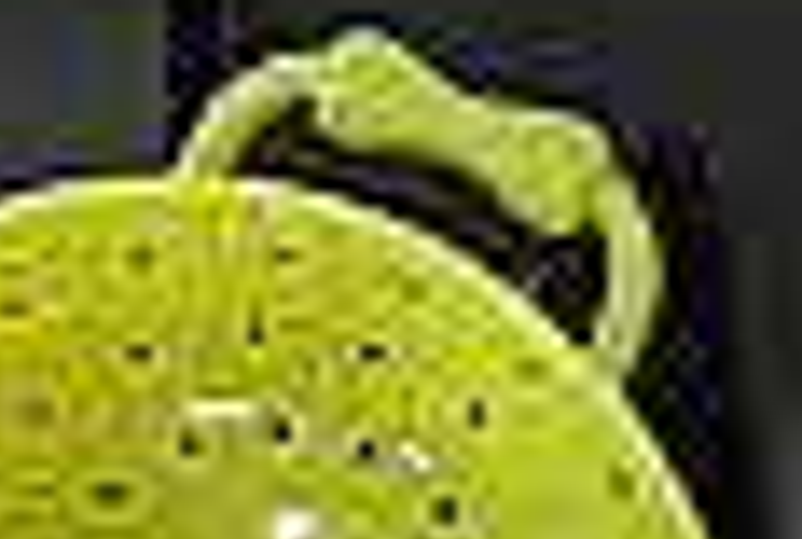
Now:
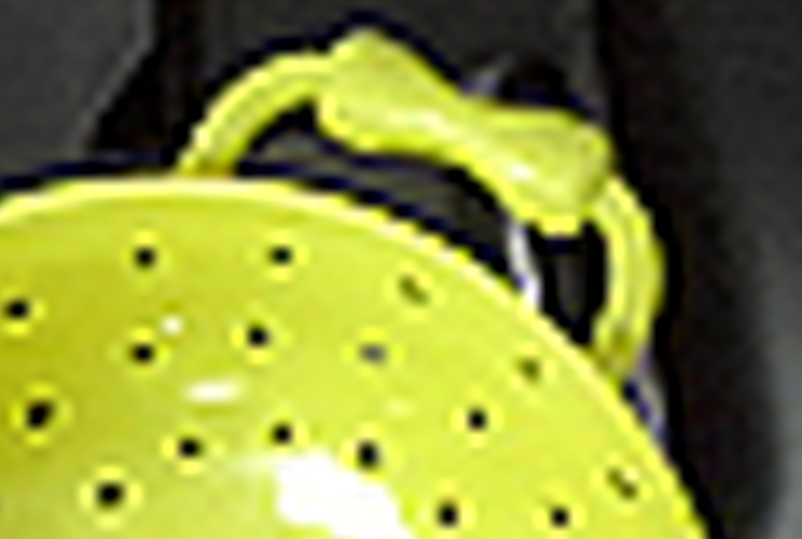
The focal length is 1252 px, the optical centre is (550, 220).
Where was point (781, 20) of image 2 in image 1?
out of view
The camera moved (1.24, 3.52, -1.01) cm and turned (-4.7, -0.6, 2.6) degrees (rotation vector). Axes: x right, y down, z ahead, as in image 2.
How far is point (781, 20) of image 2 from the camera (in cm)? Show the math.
In image 1: out of view, so can't triangulate
Depth by eye ≈ 39.7 cm
